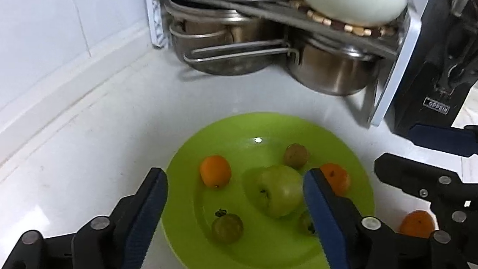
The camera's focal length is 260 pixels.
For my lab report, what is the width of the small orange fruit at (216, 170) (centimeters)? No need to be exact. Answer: 3
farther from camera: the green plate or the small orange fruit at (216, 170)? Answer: small orange fruit
